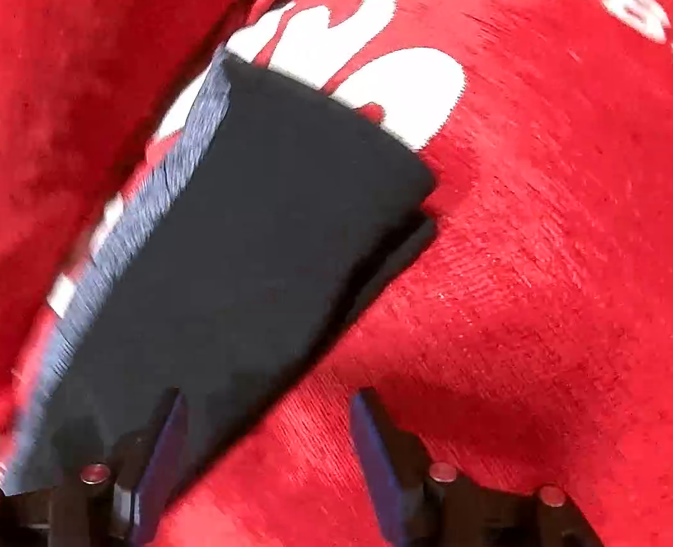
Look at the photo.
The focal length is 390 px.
Could you estimate how far the point at [299, 530] is from the camera?
(a) 1.9 centimeters
(b) 13.1 centimeters
(c) 6.9 centimeters
(d) 3.6 centimeters
Answer:
(b) 13.1 centimeters
How much distance lies between the point at [159, 363] and the point at [284, 28], point to point?
(a) 60.5 centimeters
(b) 20.5 centimeters
(c) 35.2 centimeters
(d) 104.0 centimeters
Answer:
(b) 20.5 centimeters
From where this photo was taken, how far away is the point at [159, 363]?
(a) 18.8 centimeters
(b) 11.3 centimeters
Answer:
(a) 18.8 centimeters
depth of the point at [56, 123]
(a) 6.1 centimeters
(b) 8.8 centimeters
(c) 12.8 centimeters
(d) 18.7 centimeters
Answer:
(d) 18.7 centimeters
Where along the depth axis is the point at [555, 376], counting from the camera?
(a) 10.7 centimeters
(b) 7.3 centimeters
(c) 5.0 centimeters
(d) 15.7 centimeters
Answer:
(a) 10.7 centimeters
Can you tell if the point at [515, 90] is more than 19 centimeters away from the camera?
(a) Yes
(b) No
Answer:
(b) No
Work out how far the point at [284, 28] is from the camera's viewpoint.
(a) 67.3 centimeters
(b) 123.7 centimeters
(c) 36.6 centimeters
(d) 19.9 centimeters
Answer:
(d) 19.9 centimeters
Depth estimate for the point at [518, 34], please.
(a) 5.3 centimeters
(b) 12.8 centimeters
(c) 8.2 centimeters
Answer:
(b) 12.8 centimeters
